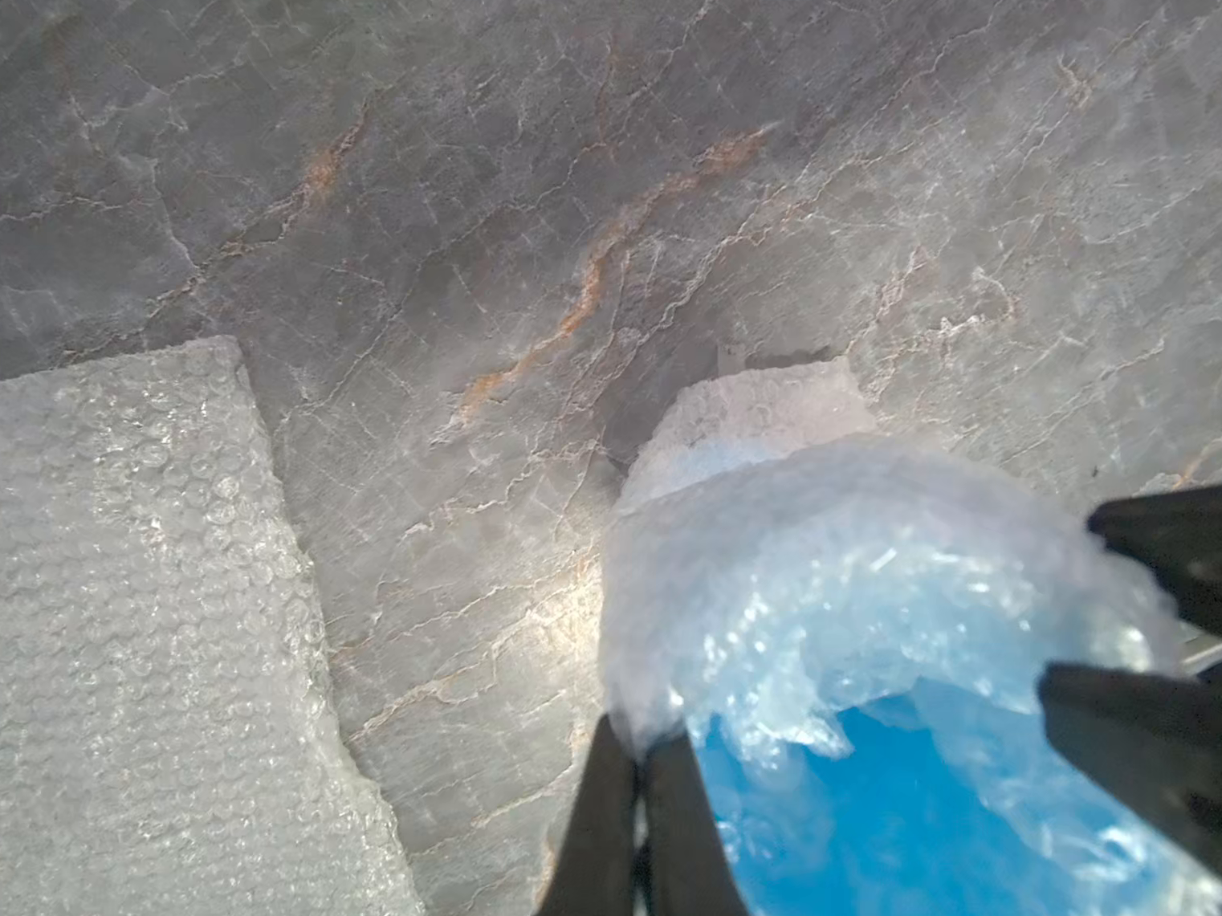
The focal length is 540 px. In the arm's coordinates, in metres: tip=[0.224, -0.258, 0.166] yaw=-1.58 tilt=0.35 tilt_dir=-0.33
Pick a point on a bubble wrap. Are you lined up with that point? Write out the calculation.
Bubble wrap: pixel (102, 767)
Going straight down, the gripper lands at: (585, 508)
Error right in the image ≈ -0.220 m
Error up in the image ≈ -0.107 m
Image right, in the arm's axes = (cos(yaw), sin(yaw)) = (cos(-1.58), sin(-1.58)) = (-0.009, -1.000)
Image up, in the arm's axes = (-sin(yaw), cos(yaw)) = (1.000, -0.009)
Move = error right × image right + error up × image up = -0.220 × (-0.009, -1.000) + (-0.107) × (1.000, -0.009) = (-0.105, 0.221) m
New position = tip + move = (0.224, -0.258) + (-0.105, 0.221) = (0.119, -0.037) m
Distance to move = √((-0.105)² + 0.221²) = 0.245 m
Lined up (within 0.02 m)? 0.245 ≥ 0.02, so no
